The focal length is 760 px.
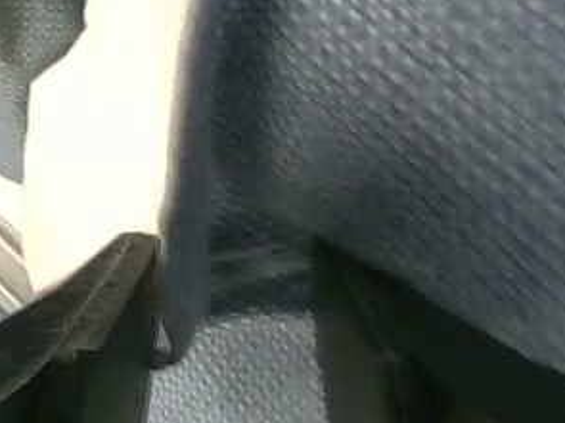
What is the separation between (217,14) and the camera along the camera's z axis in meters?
0.114

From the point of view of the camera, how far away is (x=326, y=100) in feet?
0.377

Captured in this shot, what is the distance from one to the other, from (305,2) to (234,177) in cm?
3.6

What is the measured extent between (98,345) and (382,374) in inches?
1.30

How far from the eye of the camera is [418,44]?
103 millimetres

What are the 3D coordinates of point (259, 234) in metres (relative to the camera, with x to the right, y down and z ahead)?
(-0.004, 0.004, 0.140)

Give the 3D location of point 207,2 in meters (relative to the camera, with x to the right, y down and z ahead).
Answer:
(-0.011, -0.032, 0.113)

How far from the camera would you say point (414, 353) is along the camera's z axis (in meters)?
0.087

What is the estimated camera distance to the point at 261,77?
11.9cm

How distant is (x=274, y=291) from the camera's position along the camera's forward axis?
0.146m

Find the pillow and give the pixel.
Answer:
[110,108]

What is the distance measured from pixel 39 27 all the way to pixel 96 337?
17.9 cm

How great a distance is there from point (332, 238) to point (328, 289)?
0.037ft

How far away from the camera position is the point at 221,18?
0.114 meters

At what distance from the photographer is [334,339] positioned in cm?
12.6
